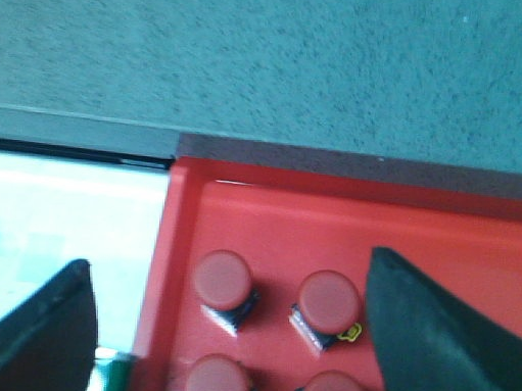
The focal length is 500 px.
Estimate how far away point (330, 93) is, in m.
0.361
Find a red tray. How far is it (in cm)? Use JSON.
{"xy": [293, 223], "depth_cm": 41.3}
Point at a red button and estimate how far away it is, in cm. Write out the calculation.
Pixel: (219, 381)
Endpoints: (186, 382), (249, 382)
Apparent size = 249 - 186 = 63 px
True size ~ 3.6 cm
Depth = focal length * true size / apparent size = 500 * 3.6 / 63 = 28.6 cm
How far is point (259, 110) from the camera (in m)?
0.356
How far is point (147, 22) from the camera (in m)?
0.399
